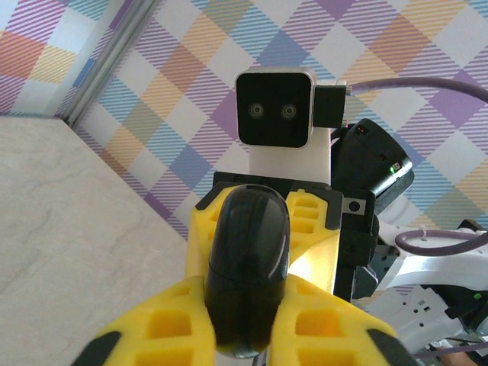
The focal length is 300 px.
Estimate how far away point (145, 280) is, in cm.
54.4
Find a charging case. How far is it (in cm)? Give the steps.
Location: (248, 259)
Edge pixels: (208, 264), (286, 278)
Span in pixels = sqrt((286 - 208)**2 + (278 - 264)**2) = 79 px
Real span ~ 1.9 cm
Distance = focal length * real span / span in pixels = 300 * 1.9 / 79 = 7.2 cm
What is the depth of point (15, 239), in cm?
42.8
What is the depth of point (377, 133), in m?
0.226
